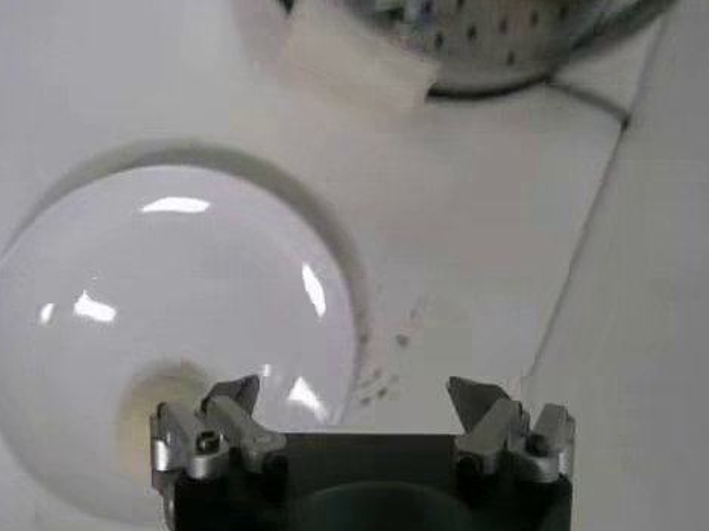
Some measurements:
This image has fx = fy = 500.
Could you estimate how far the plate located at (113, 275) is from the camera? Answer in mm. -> about 420 mm
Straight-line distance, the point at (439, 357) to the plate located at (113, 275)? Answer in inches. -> about 12.4 in
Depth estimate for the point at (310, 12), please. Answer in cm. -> about 26.1 cm
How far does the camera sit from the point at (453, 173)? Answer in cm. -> about 49.5 cm
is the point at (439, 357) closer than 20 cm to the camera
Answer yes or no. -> no
